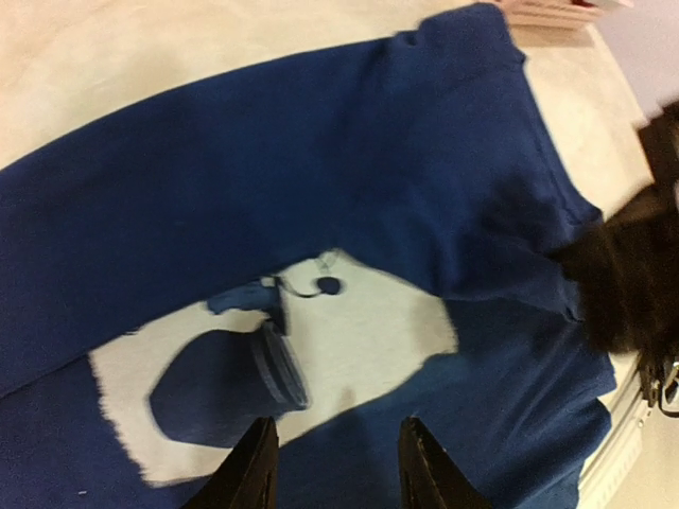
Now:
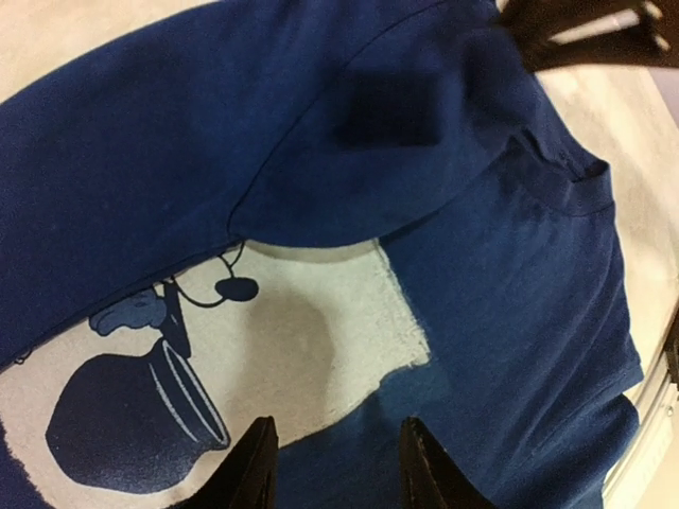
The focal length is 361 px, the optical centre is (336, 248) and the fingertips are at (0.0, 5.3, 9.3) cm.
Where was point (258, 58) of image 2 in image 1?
[350, 108]
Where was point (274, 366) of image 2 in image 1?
[349, 346]
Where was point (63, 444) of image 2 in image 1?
[163, 405]
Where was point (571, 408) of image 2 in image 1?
[557, 402]
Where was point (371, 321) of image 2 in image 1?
[419, 318]
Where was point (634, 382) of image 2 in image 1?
[609, 389]
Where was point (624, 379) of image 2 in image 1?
[600, 385]
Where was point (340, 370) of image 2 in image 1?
[394, 352]
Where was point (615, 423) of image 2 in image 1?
[591, 423]
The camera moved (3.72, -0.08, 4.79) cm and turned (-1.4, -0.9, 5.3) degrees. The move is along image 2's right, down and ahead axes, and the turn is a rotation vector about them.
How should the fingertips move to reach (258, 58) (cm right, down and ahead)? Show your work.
Match in image 1: (350, 108)
Lens distortion: too large to triangulate
Depth by eye ≈ 14.2 cm
Right of the camera ≈ -3.5 cm
Down from the camera ≈ -8.4 cm
Offset = (right, down, depth) − fingertips = (-3.5, -8.4, 14.2) − (0.0, 5.3, 9.3) = (-3.5, -13.7, 4.9) cm
Between the fingers? no
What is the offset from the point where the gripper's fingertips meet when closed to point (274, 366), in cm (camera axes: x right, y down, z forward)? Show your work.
Match in image 1: (349, 346)
Lens distortion: small
With the camera's turn undone = (349, 346) rotated by (1.4, 0.9, -5.3) degrees = (363, 335)
Parallax in x = 363 − 274 = 89 px
Pixels from centre = 363 − 336 = 27 px
Depth = (focal length × move right − pixels from centre × move ahead) / parallax = (361 × 3.72 − 27 × 4.79) / 89 = (1342.92 − 129.33) / 89 = 1213.59 / 89 = 13.6 cm
Right of the camera ≈ -2.5 cm
Down from the camera ≈ 4.6 cm
Offset = (right, down, depth) − fingertips = (-2.5, 4.6, 13.6) − (0.0, 5.3, 9.3) = (-2.5, -0.7, 4.3) cm
Between the fingers? no
